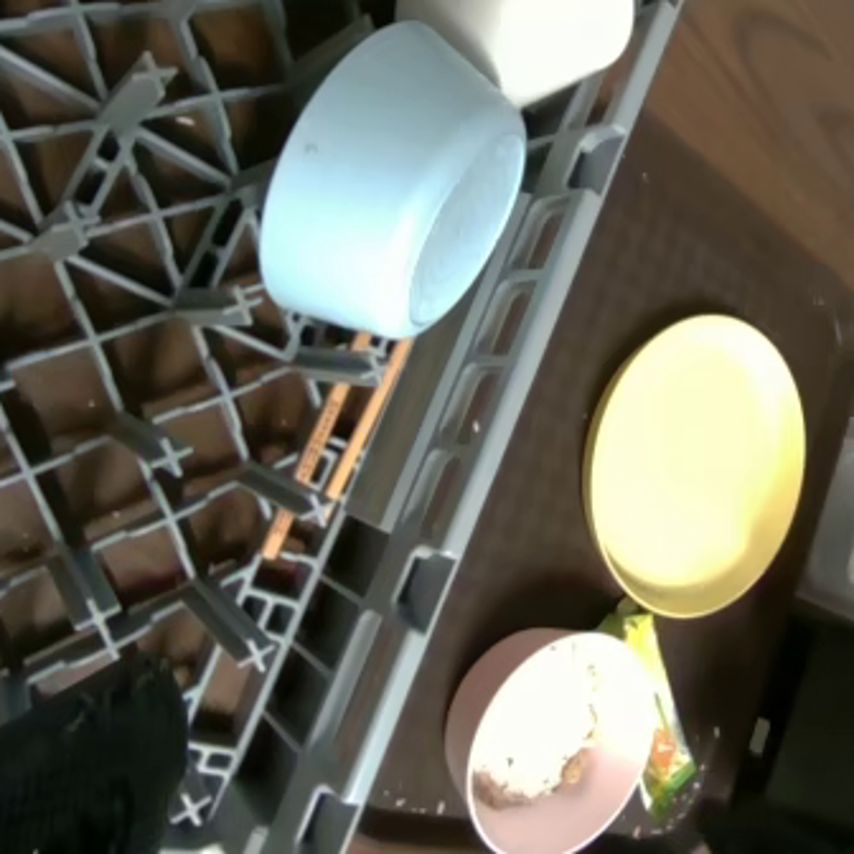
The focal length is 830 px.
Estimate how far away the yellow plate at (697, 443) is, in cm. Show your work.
Physical span ≈ 18.2 cm
Edges: (695, 318), (695, 616)
Apparent span = 616 - 318 = 298 px
Distance = focal length * physical span / apparent span = 830 * 18.2 / 298 = 50.7 cm
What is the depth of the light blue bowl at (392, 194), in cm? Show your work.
Physical span ≈ 10.2 cm
Edges: (327, 321), (459, 57)
Apparent span = sqrt((459 - 327)^2 + (321 - 57)^2) = 295 px
Distance = focal length * physical span / apparent span = 830 * 10.2 / 295 = 28.7 cm
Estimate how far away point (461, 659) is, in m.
0.432
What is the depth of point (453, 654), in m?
0.428
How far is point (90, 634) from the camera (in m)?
0.326
